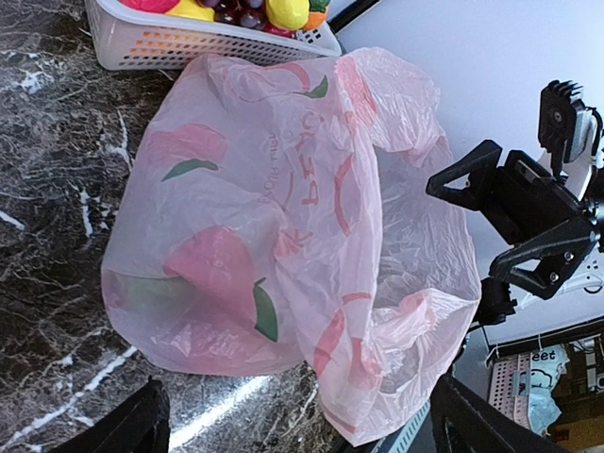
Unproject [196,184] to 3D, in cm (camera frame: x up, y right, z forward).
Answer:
(2.6, -5.8, 18.5)

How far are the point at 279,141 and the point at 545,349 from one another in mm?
882

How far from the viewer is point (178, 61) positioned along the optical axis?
301mm

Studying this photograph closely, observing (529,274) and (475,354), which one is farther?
(475,354)

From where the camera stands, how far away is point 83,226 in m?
0.216

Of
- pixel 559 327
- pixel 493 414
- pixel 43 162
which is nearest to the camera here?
pixel 493 414

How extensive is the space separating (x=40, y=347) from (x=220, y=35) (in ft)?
0.999

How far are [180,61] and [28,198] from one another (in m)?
0.209

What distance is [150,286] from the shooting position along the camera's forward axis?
16.9 cm

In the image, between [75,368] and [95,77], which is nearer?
[75,368]

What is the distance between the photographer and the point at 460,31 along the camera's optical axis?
60.9 centimetres

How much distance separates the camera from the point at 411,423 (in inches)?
15.89

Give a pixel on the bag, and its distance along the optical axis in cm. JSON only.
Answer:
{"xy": [264, 217], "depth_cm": 18.0}

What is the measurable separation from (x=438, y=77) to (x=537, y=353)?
2.496 feet

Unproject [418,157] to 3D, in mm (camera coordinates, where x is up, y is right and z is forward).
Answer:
(63, 111, 269)

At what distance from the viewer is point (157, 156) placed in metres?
0.211

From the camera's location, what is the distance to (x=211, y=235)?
166mm

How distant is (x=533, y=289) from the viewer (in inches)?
7.26
